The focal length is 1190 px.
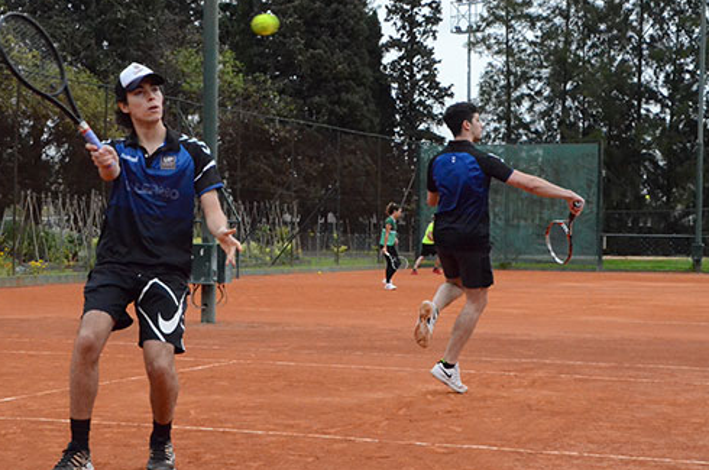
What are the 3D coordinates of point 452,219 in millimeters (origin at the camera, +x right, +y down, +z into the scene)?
(636, -104, 7782)

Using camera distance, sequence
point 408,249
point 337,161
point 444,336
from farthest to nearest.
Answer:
point 408,249 > point 337,161 > point 444,336

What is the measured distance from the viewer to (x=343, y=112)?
5256cm

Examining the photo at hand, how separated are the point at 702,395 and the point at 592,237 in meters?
26.2

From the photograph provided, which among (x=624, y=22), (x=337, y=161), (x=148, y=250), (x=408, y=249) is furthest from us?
(x=624, y=22)

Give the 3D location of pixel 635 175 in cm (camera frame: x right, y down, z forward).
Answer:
(1273, -269, 5440)

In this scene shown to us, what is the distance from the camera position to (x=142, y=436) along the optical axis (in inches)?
234

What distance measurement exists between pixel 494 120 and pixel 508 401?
51.4 m

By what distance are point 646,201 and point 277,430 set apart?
50.2 metres

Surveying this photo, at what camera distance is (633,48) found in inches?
2178

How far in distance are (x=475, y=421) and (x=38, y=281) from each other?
54.3 feet

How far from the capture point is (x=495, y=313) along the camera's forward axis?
620 inches

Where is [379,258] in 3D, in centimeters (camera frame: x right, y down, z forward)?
(74, 68, 3506)

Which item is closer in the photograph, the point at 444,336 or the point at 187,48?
the point at 444,336

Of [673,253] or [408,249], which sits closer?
[408,249]

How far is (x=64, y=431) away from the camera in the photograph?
6019mm

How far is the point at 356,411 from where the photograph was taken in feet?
22.5

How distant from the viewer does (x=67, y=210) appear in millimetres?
23169

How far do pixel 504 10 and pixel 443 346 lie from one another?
47.7 metres

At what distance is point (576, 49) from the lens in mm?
55930

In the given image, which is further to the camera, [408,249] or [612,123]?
[612,123]

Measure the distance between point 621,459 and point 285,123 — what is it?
24.0 m

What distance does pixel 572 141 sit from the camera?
5424 centimetres
